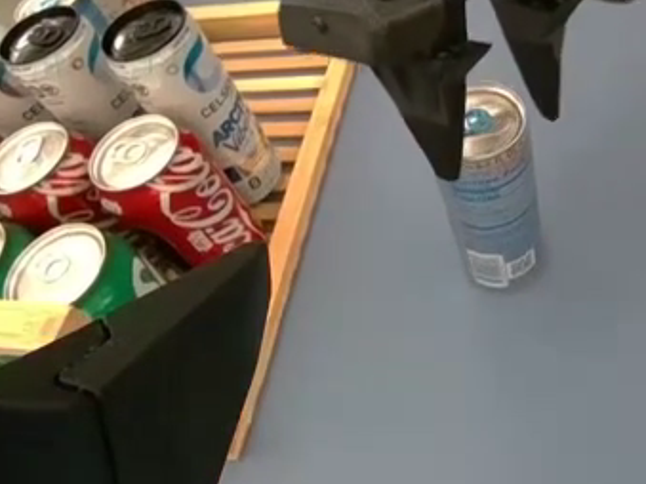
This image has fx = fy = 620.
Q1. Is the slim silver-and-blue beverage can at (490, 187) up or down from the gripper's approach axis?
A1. down

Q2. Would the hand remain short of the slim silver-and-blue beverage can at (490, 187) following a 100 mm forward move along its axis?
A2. yes

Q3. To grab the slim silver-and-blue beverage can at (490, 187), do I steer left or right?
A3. right

